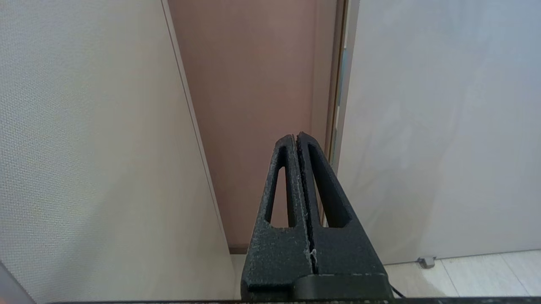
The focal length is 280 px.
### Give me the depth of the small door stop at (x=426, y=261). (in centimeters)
approximately 82.0 cm

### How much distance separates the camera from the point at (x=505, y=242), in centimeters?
approximately 80.6 cm

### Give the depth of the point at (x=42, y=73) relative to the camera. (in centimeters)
approximately 19.4 cm

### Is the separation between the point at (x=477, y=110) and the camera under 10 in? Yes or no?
no

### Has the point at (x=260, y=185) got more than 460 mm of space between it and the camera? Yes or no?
yes

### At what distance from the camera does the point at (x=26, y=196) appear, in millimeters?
approximately 180 mm

